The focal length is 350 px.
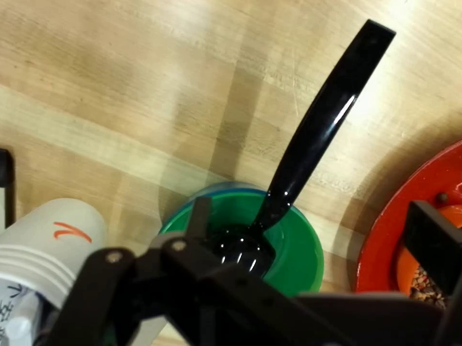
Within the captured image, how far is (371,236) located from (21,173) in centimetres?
26.6

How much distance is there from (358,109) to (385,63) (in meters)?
0.038

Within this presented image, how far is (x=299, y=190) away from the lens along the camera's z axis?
210mm

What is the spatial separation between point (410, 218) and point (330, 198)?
13.4 cm

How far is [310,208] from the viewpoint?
0.288 m

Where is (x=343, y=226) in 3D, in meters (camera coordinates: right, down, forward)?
(0.095, 0.046, 0.296)

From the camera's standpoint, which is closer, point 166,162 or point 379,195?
point 166,162

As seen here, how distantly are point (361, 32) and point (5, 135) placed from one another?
237 mm

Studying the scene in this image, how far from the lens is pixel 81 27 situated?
233 millimetres

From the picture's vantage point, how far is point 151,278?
110 millimetres

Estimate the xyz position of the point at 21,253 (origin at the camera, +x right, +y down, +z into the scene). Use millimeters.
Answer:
(-104, 41, 181)

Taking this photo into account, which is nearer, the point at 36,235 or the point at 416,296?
the point at 36,235

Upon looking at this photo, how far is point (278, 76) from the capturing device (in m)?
0.252

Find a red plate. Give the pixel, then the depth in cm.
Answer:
(381, 240), 28.0 cm

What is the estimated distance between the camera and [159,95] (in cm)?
25.0

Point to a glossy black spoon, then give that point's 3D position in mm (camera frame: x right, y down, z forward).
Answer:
(318, 125), at (47, -25, 186)

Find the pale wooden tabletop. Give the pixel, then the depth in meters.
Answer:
[129,96], 0.249 meters

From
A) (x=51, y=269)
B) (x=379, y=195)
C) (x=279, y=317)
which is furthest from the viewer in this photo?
(x=379, y=195)

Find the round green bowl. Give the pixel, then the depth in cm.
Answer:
[297, 257], 27.2 cm

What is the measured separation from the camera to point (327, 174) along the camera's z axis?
280 mm

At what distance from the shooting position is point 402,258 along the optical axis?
0.927ft
